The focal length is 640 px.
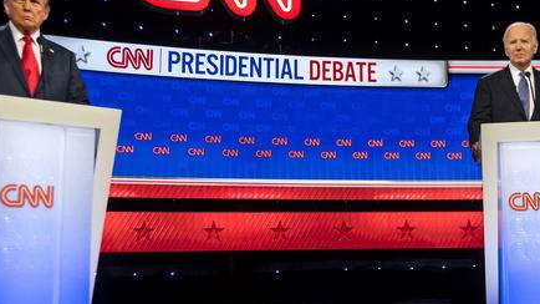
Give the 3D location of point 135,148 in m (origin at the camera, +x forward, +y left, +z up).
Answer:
(4.95, 1.05, 0.02)

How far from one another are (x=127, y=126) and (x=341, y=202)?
1.91 metres

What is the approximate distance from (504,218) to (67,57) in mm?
1789

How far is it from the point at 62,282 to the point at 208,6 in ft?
12.8

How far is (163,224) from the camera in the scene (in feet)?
16.4

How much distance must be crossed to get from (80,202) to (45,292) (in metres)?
0.28

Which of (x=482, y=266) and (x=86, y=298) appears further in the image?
(x=482, y=266)

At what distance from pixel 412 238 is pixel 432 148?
809 mm

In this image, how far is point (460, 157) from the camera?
563 cm

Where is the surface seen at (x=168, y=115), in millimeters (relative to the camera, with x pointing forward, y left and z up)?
(5118, 820, 297)

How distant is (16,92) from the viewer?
6.96 feet

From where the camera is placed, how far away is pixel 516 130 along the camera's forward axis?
2.50 m

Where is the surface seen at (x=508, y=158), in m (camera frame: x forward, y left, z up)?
(2.52, -0.94, -0.03)

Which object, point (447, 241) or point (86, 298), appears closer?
point (86, 298)

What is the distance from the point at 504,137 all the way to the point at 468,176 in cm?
321

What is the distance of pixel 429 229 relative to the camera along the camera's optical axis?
18.1ft

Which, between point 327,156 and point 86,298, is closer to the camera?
point 86,298

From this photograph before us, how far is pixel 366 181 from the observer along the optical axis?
18.0 feet

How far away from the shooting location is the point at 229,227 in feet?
17.0

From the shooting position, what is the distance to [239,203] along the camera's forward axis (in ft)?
17.2

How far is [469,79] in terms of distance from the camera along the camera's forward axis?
5755 mm
